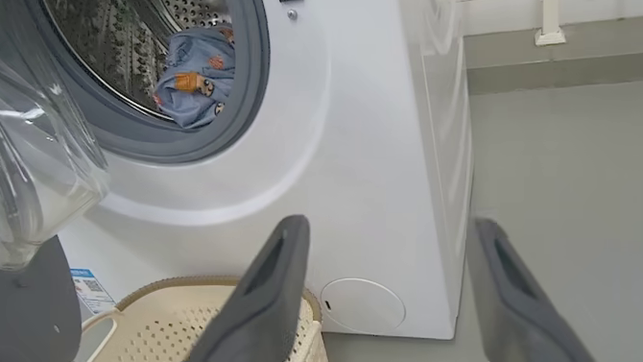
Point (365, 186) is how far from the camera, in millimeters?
454 mm from the camera.
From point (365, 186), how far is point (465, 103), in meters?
approx 0.357 m
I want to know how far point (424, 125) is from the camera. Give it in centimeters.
40.9 cm.
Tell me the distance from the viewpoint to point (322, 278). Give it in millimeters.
Estimated at 553 mm.
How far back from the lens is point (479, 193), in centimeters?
Looks like 78.6 cm.
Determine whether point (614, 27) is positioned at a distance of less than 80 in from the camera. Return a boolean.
True
